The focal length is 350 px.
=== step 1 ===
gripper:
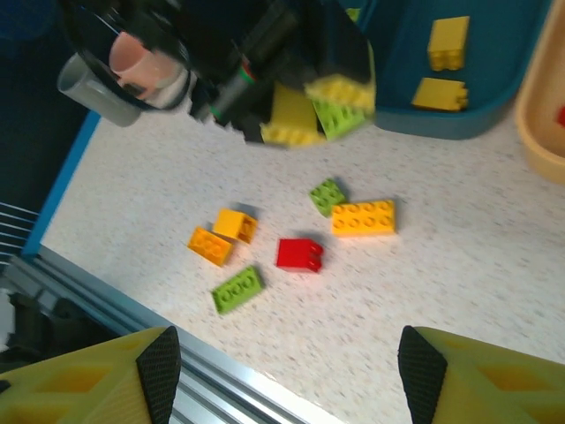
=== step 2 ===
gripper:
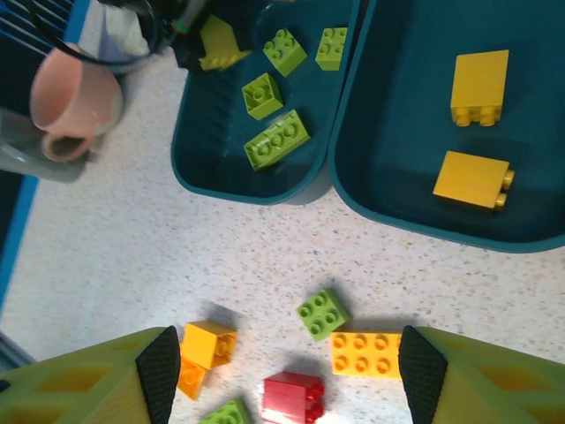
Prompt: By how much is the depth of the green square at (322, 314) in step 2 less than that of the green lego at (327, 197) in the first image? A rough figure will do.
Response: 4 inches.

